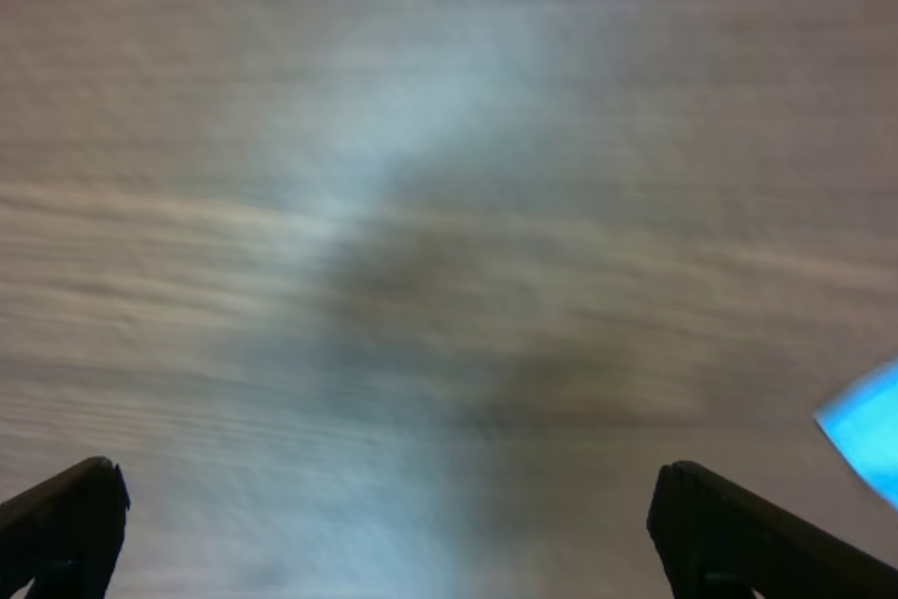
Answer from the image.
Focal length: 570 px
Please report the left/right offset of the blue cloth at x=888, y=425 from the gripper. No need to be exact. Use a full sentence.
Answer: Taken left-right from the claw, the blue cloth at x=888, y=425 is located 20 cm right.
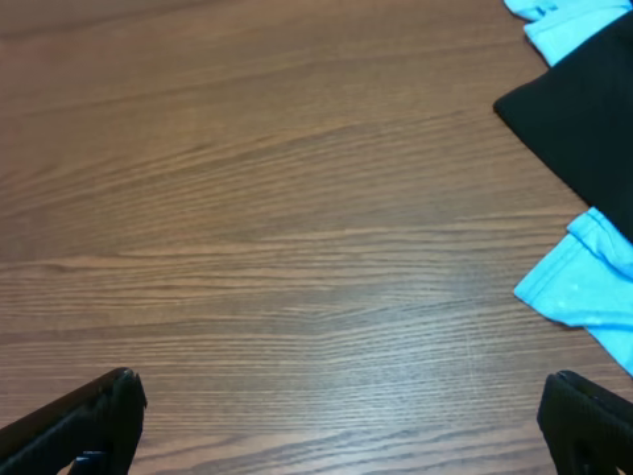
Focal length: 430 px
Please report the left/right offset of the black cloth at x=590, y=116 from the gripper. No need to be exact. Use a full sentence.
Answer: Taken left-right from the claw, the black cloth at x=590, y=116 is located 22 cm right.
